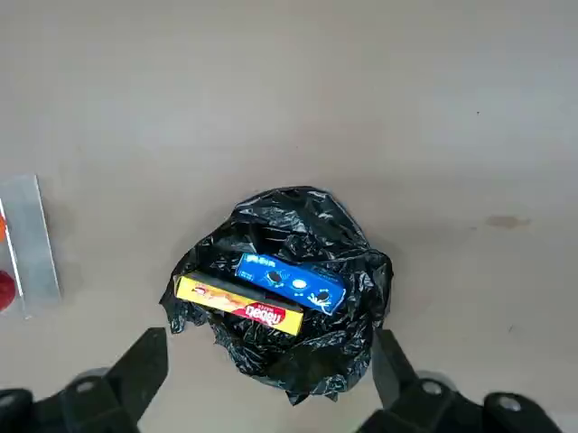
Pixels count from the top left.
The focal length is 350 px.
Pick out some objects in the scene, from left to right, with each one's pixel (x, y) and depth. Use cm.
1. red ball: [7, 286], 53.6 cm
2. clear plastic container: [25, 250], 61.8 cm
3. yellow box: [212, 292], 54.0 cm
4. blue box: [310, 286], 57.0 cm
5. black plastic bag: [329, 355], 61.1 cm

